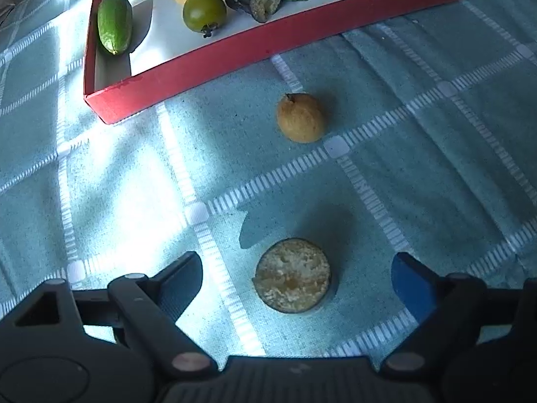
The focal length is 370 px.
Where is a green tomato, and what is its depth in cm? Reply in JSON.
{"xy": [205, 8], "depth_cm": 25.7}
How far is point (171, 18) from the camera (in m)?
0.299
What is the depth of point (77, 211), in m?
0.213
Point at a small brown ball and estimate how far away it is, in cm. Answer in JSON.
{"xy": [301, 117], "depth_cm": 20.4}
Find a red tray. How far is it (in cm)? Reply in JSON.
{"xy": [113, 99], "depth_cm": 22.6}
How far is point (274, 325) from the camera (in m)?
0.169
